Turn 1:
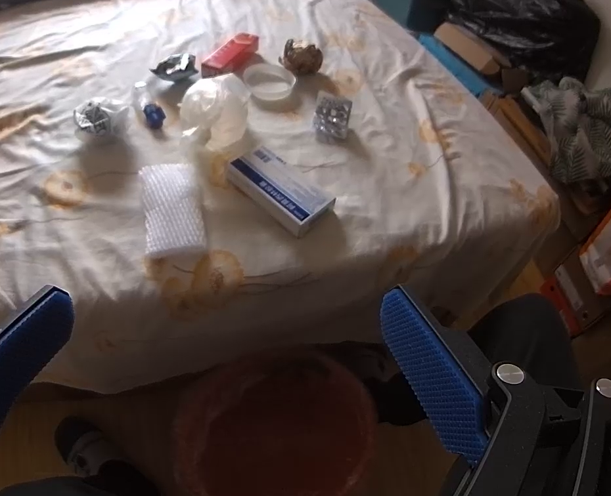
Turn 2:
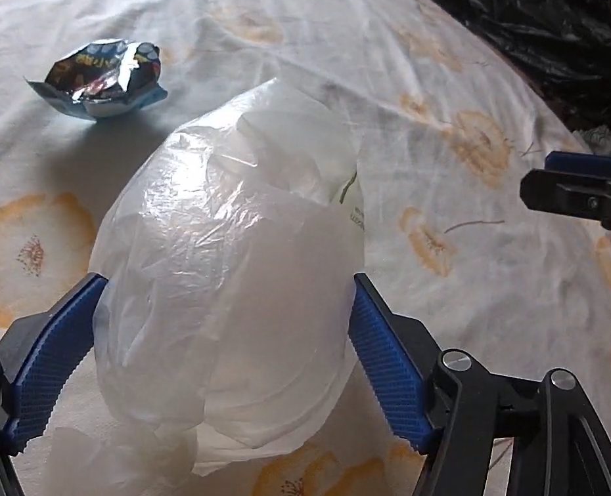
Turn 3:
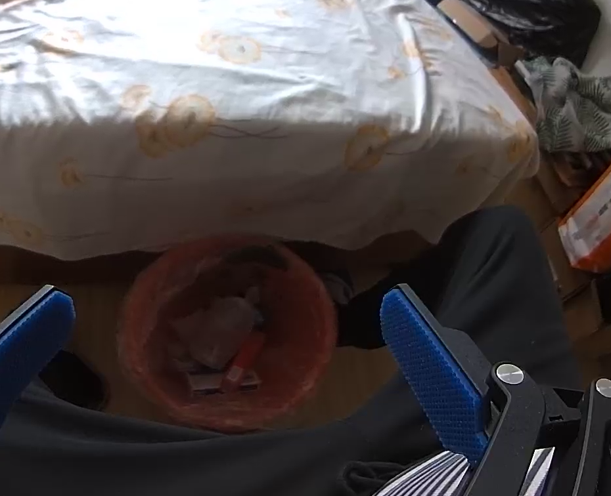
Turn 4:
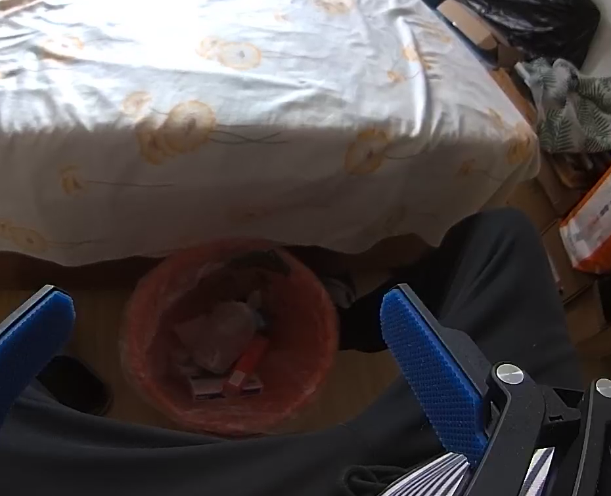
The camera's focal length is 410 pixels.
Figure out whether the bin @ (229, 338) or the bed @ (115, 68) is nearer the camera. The bed
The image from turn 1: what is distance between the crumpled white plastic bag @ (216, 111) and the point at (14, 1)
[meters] 0.915 m
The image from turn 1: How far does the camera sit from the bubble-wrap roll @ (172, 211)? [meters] 0.448 m
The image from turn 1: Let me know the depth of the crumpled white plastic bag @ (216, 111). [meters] 0.480 m
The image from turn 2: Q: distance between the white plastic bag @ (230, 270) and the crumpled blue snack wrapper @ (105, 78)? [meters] 0.167 m
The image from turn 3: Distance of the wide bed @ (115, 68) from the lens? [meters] 0.424 m
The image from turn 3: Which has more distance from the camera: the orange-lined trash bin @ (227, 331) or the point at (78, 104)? The orange-lined trash bin @ (227, 331)
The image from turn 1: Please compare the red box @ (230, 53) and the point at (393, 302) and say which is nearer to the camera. The point at (393, 302)
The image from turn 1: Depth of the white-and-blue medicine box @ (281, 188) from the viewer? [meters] 0.491 m
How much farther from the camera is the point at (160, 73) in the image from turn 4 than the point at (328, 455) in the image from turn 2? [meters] 0.297 m
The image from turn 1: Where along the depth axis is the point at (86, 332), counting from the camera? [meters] 0.408 m
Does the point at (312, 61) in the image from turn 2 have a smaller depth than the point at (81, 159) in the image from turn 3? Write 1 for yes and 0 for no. 1
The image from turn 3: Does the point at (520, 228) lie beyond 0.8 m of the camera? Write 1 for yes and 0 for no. 0
